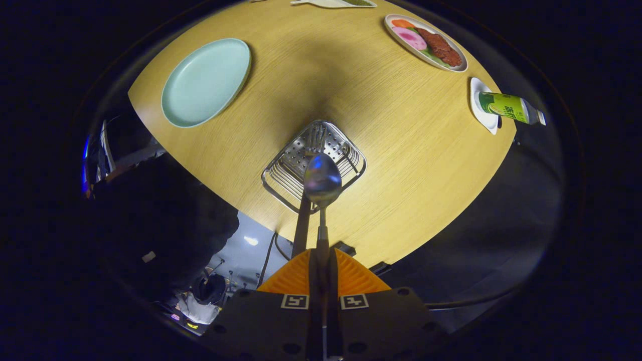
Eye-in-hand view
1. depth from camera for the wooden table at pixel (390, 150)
Approximately 250 mm.
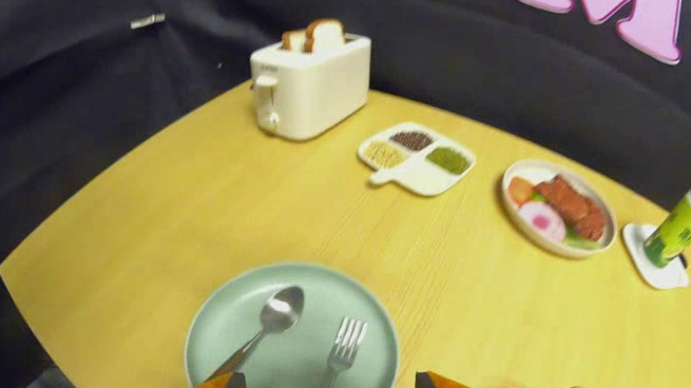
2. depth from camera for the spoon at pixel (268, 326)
Approximately 306 mm.
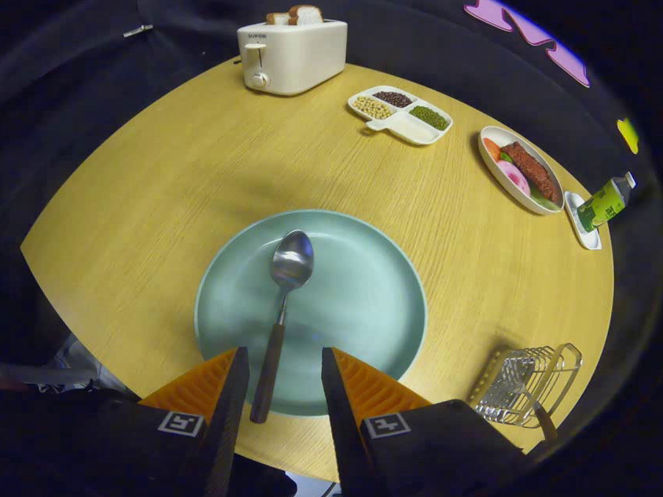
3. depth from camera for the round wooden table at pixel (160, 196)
Approximately 268 mm.
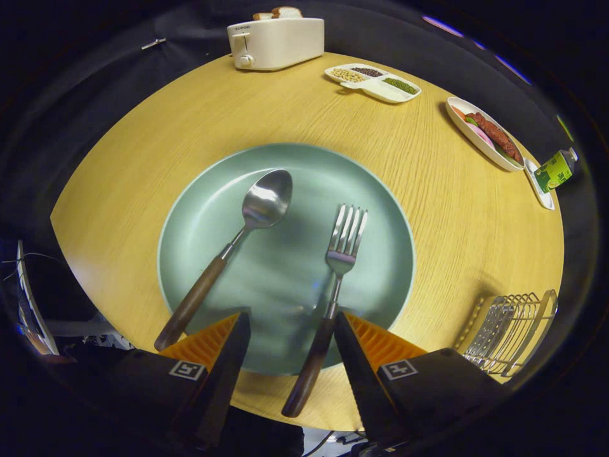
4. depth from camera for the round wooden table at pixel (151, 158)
Approximately 214 mm.
